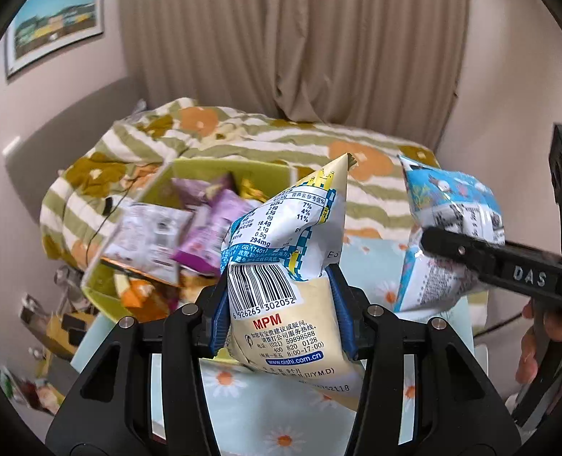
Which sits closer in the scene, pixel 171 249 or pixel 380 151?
pixel 171 249

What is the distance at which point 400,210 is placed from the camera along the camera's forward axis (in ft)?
2.435

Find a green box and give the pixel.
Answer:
(103, 294)

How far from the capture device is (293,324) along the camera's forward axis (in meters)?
0.080

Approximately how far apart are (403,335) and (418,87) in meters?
1.455

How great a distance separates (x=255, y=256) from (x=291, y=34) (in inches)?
47.00

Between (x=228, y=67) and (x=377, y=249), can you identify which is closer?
(x=377, y=249)

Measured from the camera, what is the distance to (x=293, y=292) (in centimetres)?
8.5

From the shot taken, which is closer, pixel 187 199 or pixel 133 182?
pixel 187 199

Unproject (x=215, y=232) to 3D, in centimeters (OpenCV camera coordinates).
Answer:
(-7.5, 0.6, 24.7)

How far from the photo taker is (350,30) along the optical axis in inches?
30.26

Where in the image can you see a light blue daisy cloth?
(255, 406)

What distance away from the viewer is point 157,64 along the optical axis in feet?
3.246

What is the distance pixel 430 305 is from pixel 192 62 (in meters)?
1.560

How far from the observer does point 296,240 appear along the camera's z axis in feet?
0.320

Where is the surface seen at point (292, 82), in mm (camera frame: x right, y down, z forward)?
(60, -748, 972)

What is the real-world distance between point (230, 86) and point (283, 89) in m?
0.412

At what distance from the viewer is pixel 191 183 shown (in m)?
0.371

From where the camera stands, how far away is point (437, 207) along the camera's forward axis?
0.138 metres
